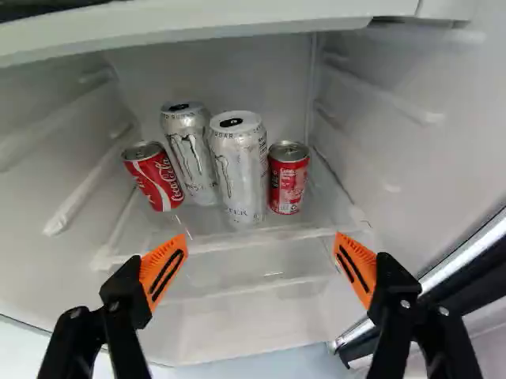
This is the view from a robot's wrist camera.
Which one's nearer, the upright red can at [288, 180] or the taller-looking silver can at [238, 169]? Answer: the taller-looking silver can
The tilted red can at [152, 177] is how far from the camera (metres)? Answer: 0.272 m
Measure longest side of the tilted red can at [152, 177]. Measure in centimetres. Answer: 11.2 cm
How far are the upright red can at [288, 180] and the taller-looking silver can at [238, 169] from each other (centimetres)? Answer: 7.9 cm
